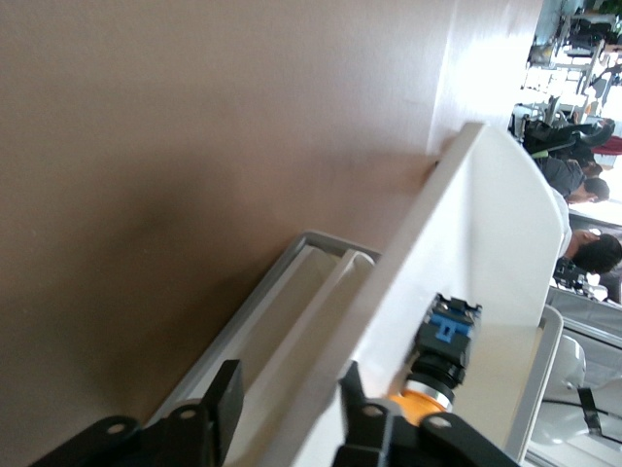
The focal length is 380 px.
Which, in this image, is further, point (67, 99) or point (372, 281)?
point (67, 99)

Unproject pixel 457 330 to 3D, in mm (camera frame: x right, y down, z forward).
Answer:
(92, 59, 241)

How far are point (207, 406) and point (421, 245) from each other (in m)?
0.124

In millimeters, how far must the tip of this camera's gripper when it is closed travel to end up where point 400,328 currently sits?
75

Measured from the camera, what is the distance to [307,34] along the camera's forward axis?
0.372 metres

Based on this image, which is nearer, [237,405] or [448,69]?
[237,405]

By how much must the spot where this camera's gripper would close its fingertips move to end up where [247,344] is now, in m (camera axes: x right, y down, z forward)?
(-0.059, 0.050, 0.230)

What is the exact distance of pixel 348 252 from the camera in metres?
0.414

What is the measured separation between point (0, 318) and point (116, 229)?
0.086 meters

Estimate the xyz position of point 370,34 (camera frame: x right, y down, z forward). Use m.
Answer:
(0.070, -0.251, 0.463)

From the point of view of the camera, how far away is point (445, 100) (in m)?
0.751

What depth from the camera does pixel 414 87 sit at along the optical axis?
0.612 meters

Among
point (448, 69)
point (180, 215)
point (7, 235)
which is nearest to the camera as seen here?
point (7, 235)

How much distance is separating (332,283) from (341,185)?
17.3cm

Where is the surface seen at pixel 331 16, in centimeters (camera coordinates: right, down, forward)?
(1.9, -23.2, 39.2)

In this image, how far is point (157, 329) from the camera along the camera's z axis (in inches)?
13.18

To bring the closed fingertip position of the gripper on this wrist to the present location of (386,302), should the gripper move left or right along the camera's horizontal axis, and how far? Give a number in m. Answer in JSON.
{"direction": "right", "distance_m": 0.042}

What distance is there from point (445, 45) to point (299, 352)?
1.957 feet

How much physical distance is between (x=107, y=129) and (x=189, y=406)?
204 mm

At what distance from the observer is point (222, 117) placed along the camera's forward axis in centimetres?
32.0

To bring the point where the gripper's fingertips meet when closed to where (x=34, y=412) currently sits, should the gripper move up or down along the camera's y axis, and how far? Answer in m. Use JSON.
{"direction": "down", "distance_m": 0.062}

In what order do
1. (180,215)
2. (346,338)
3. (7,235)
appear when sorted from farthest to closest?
(180,215), (7,235), (346,338)

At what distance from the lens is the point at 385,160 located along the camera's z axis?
607 mm

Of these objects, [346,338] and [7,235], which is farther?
[7,235]

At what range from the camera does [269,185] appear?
395 millimetres

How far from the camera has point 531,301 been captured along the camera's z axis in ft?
1.057

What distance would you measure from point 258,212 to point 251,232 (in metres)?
0.022
